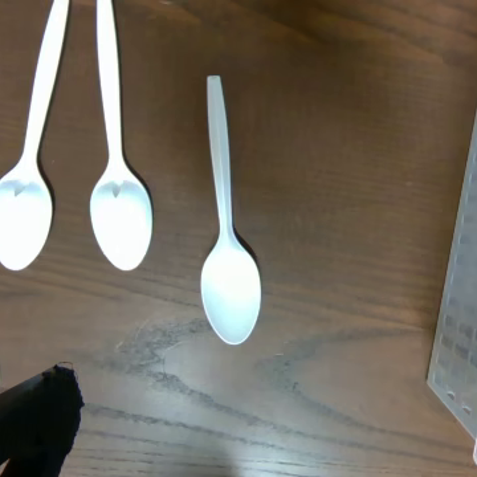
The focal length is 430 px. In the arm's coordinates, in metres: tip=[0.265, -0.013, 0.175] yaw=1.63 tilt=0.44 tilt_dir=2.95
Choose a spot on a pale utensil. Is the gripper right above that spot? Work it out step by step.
Pale utensil: at (229, 285)
Spot straight below the gripper: (242, 281)
Gap right in the picture ≈ -0.007 m
Gap up in the picture ≈ -0.003 m
Picture right, in the arm's axes = (cos(yaw), sin(yaw)) = (cos(1.63), sin(1.63)) = (-0.059, 0.998)
Picture up, in the arm's axes = (-sin(yaw), cos(yaw)) = (-0.998, -0.059)
Move = gap right × picture right + gap up × picture up = -0.007 × (-0.059, 0.998) + (-0.003) × (-0.998, -0.059) = (0.003, -0.007) m
Target = tip + move = (0.265, -0.013) + (0.003, -0.007) = (0.268, -0.020) m
Distance to move = √(0.003² + (-0.007)²) = 0.008 m
Lined up (within 0.02 m)? 0.008 < 0.02, so yes
